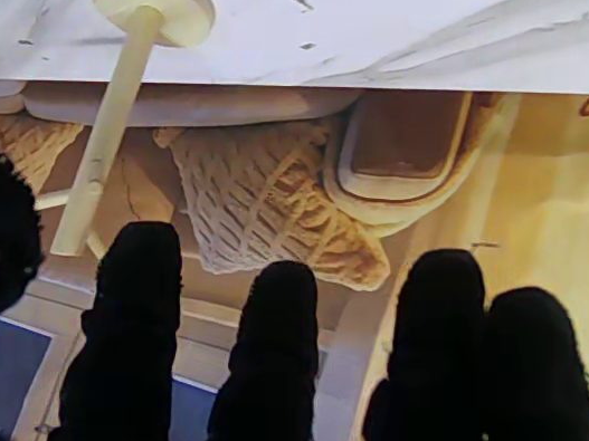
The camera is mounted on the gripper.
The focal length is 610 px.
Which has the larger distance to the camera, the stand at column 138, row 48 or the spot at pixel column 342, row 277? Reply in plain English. In terms of distance to the camera, between the stand at column 138, row 48 and the spot at pixel column 342, row 277 the larger belongs to the spot at pixel column 342, row 277.
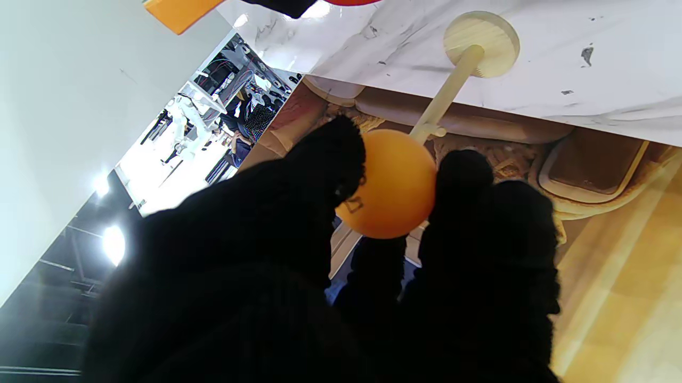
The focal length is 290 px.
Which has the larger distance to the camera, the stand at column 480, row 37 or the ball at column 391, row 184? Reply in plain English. In terms of distance to the camera, between the stand at column 480, row 37 and the ball at column 391, row 184 the larger belongs to the stand.
